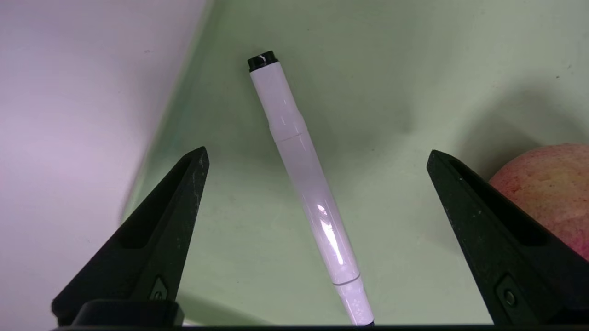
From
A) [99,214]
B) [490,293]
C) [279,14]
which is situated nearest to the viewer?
[490,293]

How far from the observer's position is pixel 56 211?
151 mm

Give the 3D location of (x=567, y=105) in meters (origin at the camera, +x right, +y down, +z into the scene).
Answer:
(0.132, -0.030, 0.142)

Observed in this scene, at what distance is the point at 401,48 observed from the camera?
0.132 meters

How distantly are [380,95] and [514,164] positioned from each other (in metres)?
0.066

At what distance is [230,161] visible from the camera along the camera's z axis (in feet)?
0.472

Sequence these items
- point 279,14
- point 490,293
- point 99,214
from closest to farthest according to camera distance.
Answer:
1. point 490,293
2. point 279,14
3. point 99,214

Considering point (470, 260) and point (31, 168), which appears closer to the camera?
point (470, 260)

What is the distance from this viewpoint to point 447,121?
0.142m

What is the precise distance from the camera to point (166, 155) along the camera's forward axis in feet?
0.466

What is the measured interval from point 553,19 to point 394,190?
10.2 cm

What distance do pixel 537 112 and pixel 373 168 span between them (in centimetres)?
8.3

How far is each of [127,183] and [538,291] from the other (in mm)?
162

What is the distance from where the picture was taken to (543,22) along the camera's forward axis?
0.130m

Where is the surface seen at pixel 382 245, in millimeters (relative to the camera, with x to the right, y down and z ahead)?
(48, 43, 161)

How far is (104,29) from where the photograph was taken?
0.127 meters

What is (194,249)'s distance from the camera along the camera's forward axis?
0.516 feet

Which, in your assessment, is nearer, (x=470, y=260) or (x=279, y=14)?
(x=470, y=260)

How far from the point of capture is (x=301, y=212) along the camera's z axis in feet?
0.504

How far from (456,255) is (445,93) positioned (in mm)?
91

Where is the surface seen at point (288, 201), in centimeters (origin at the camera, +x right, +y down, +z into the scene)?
(-0.3, 1.7, 15.1)

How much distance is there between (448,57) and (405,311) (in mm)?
142

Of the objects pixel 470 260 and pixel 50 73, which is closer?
pixel 470 260
